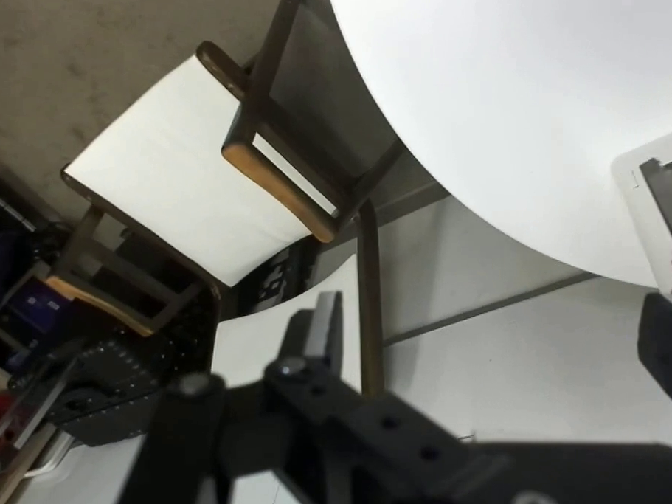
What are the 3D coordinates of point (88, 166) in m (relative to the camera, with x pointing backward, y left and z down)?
(-1.280, 0.555, -0.193)

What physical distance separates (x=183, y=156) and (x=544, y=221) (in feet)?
2.74

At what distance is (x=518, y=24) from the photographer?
50.9 centimetres

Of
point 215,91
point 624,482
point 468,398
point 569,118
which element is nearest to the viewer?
point 624,482

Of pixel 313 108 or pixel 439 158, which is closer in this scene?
pixel 439 158

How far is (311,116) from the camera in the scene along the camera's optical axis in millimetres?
1573

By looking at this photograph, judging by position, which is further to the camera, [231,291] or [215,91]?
[231,291]

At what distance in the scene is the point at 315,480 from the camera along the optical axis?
11.3cm

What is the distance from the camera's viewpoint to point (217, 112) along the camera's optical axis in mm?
1118

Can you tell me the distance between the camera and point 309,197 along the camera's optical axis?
0.93 meters

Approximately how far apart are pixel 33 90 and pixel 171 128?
928 millimetres

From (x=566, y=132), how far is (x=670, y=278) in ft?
0.71

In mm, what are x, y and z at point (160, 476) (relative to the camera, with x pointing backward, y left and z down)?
(-88, 27, 35)

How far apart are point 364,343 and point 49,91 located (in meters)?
1.44

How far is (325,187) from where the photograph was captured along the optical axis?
1021mm

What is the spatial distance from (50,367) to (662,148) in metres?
1.30

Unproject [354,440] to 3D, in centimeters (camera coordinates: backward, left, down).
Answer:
(-8.9, -0.3, 3.1)

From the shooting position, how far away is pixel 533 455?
0.09 meters

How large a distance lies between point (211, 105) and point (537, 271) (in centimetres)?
71.2

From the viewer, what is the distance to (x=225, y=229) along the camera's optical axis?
1.32 m

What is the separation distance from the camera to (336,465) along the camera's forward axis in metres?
0.10

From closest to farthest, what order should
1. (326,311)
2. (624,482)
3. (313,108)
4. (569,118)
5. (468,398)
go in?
(624,482) → (326,311) → (569,118) → (468,398) → (313,108)

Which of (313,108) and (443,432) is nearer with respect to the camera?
(443,432)
